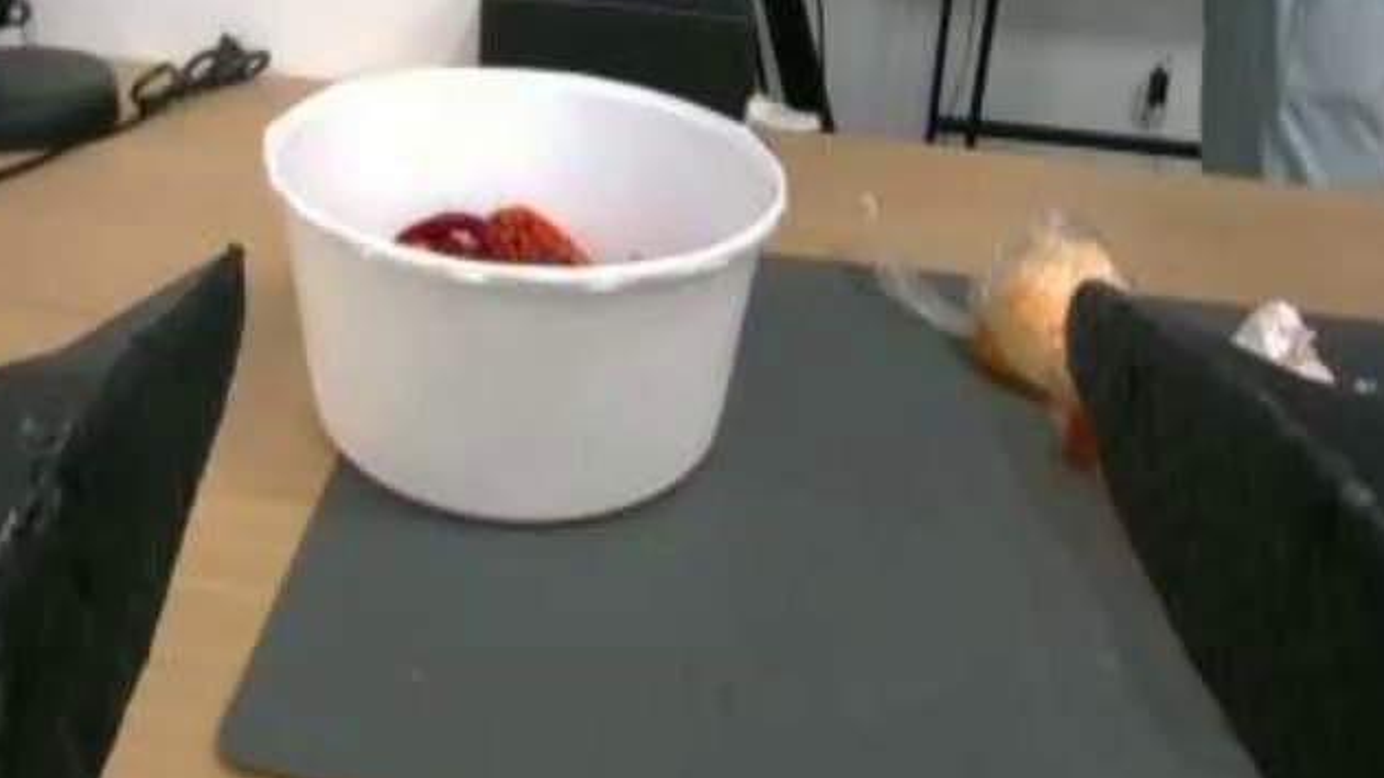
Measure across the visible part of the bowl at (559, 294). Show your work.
Actual span ≈ 18.4 cm
Edges: (297, 294), (751, 294)
Span in pixels = 751 − 297 = 454 px
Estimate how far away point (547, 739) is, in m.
0.34
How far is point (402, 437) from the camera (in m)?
0.42
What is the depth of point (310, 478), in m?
0.46
